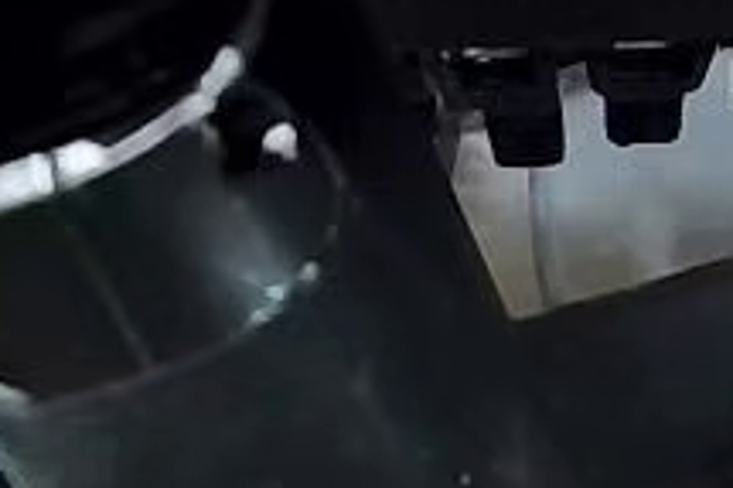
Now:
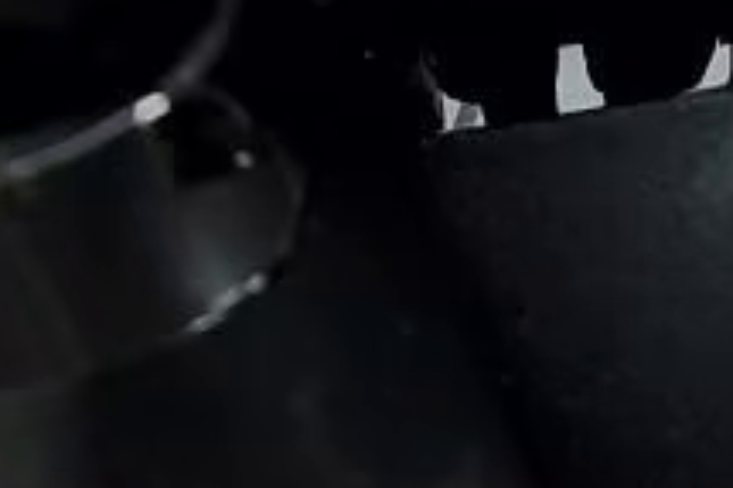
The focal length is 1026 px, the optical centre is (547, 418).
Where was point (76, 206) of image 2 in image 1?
on the gripper
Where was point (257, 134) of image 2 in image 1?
on the gripper
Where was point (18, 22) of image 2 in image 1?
on the gripper
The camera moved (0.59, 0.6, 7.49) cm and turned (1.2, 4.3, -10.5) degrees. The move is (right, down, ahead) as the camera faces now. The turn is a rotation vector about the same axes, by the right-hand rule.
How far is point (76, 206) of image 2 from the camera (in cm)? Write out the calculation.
Match in image 1: it moves with the camera, so can't triangulate
Depth ≈ 4.9 cm
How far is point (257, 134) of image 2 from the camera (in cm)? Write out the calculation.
Match in image 1: it moves with the camera, so can't triangulate
Depth ≈ 5.3 cm
